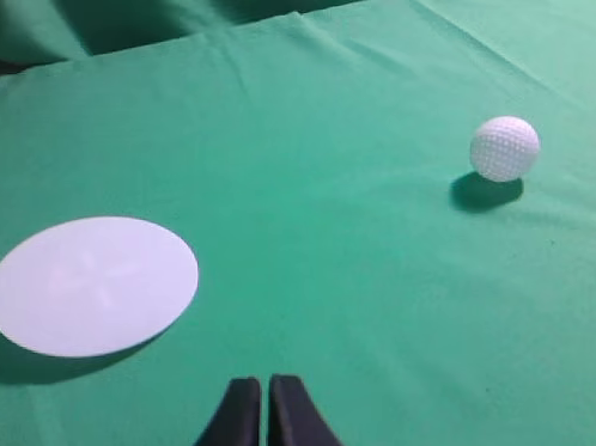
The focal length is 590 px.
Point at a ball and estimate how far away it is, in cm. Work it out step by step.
Position in the image: (504, 144)
Edges: (505, 116), (505, 181)
Apparent span = 181 - 116 = 65 px
True span ≈ 3.9 cm
Depth = focal length · true span / apparent span = 590 · 3.9 / 65 = 35.4 cm
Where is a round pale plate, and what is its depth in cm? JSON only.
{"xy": [90, 287], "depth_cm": 34.0}
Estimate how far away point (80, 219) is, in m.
0.411
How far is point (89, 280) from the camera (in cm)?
34.5
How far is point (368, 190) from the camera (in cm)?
39.4
